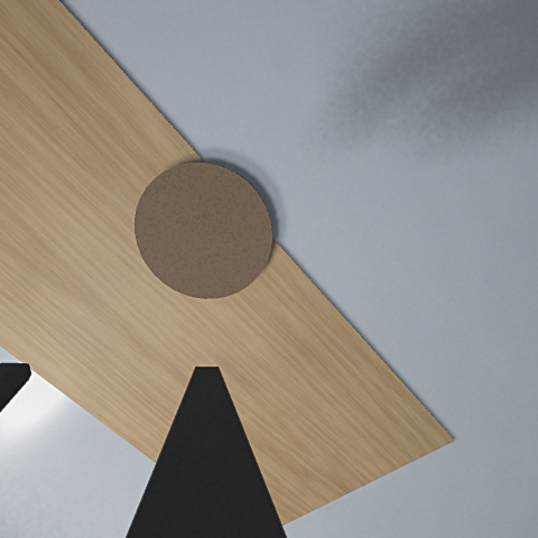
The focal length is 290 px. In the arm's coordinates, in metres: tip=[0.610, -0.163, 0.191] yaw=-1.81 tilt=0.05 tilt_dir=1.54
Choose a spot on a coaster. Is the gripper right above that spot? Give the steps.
Coaster: at (203, 230)
Where the gripper would land: (212, 243)
Offset right in the image ~ -0.005 m
Offset up in the image ~ 0.009 m
Image right, in the arm's axes = (cos(yaw), sin(yaw)) = (cos(-1.81), sin(-1.81)) = (-0.237, -0.972)
Image up, in the arm's axes = (-sin(yaw), cos(yaw)) = (0.972, -0.237)
Move = offset right * image right + offset up * image up = -0.005 * (-0.237, -0.972) + 0.009 * (0.972, -0.237) = (0.010, 0.003) m
Target = tip + move = (0.610, -0.163) + (0.010, 0.003) = (0.620, -0.160) m
Distance to move = sqrt(0.010**2 + 0.003**2) = 0.010 m
Lined up (within 0.02 m)? 0.010 < 0.02, so yes
